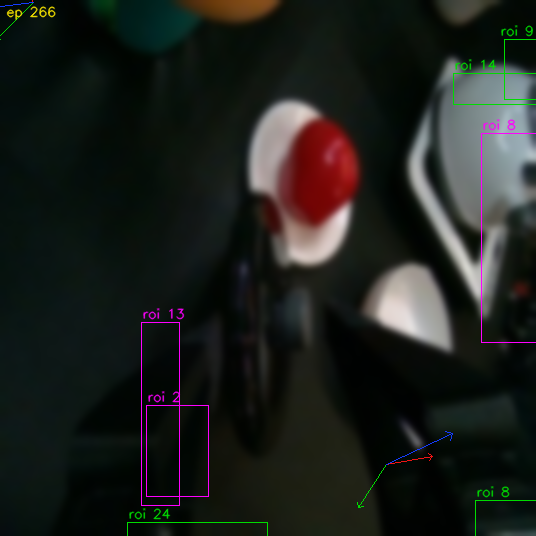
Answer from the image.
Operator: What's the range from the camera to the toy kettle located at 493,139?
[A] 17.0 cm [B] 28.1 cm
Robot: [B]
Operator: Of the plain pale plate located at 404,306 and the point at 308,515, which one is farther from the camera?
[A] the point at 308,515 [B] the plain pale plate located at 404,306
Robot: [B]
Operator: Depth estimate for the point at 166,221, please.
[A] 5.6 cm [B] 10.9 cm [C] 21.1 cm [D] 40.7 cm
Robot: [C]
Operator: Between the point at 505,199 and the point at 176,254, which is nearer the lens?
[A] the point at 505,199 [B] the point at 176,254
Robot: [B]
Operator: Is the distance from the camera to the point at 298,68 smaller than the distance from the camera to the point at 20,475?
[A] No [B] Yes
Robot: [A]
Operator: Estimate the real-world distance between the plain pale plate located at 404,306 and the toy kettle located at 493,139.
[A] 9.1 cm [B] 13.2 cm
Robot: [B]
